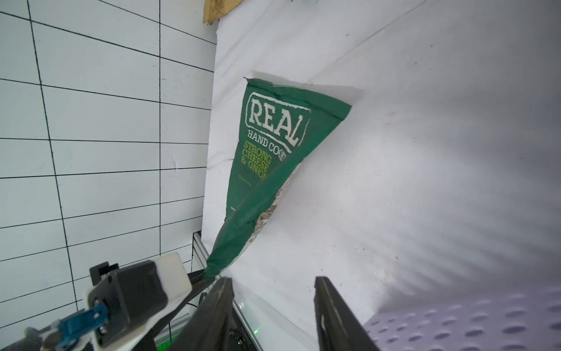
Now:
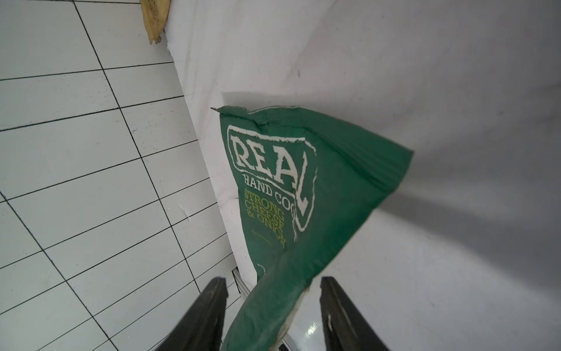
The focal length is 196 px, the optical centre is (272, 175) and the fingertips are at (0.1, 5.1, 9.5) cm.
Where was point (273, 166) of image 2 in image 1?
[276, 123]
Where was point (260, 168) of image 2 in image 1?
[265, 125]
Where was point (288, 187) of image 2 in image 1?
[281, 138]
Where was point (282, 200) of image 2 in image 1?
[274, 148]
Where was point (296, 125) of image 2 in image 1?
[300, 99]
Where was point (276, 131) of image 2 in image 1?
[287, 100]
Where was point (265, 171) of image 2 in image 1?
[268, 127]
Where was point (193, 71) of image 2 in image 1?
[233, 58]
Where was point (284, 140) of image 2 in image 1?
[290, 106]
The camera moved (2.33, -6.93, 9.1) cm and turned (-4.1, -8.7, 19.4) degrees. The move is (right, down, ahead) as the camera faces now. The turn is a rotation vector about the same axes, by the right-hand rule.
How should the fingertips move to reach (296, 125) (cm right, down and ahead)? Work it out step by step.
In image 1: (300, 99)
Lens distortion: small, but non-square pixels can throw off triangulation
Depth by eye ≈ 12.1 cm
Right of the camera ≈ 1.4 cm
Down from the camera ≈ -2.8 cm
Offset = (right, down, depth) - fingertips = (1.4, -2.8, 12.1) - (0.1, 5.1, 9.5) = (1.3, -7.9, 2.6) cm
Is that point where the fingertips would close? no
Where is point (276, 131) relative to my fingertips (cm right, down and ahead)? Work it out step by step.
In image 1: (287, 100)
Lens distortion: small, but non-square pixels can throw off triangulation
Depth by eye ≈ 13.5 cm
Right of the camera ≈ 0.2 cm
Down from the camera ≈ -2.8 cm
Offset = (right, down, depth) - fingertips = (0.2, -2.8, 13.5) - (0.1, 5.1, 9.5) = (0.1, -7.9, 4.0) cm
Is that point where the fingertips would close? no
